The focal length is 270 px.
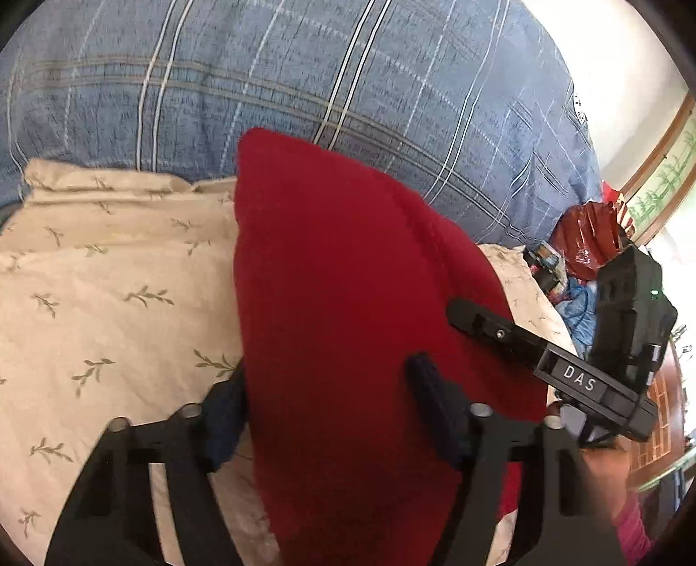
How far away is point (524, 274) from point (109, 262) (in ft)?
1.86

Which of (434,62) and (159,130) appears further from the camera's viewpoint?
(434,62)

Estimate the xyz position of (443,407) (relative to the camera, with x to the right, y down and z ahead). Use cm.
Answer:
(3.1, 4.0, 7.8)

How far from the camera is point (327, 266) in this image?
0.11 meters

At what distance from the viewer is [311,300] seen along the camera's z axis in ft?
0.34

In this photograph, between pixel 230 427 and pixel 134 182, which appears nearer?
pixel 230 427

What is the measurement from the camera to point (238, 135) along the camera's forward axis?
17.5 cm

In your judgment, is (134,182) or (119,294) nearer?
(119,294)

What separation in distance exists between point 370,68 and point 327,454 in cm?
26.5

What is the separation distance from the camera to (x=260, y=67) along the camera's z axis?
145 mm

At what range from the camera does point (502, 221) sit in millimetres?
385

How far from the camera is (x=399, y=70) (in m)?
0.19

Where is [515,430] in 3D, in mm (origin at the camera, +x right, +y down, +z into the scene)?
(53, 46, 64)

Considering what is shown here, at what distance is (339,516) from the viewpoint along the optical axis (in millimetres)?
72

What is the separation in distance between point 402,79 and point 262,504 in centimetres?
31.7

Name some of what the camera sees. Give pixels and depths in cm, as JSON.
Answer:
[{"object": "big blue plaid pillow", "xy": [305, 84], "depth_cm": 16.8}, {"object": "red garment", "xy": [340, 279], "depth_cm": 11.3}]

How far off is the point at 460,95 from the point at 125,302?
0.34m

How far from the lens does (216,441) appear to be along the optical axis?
63 millimetres
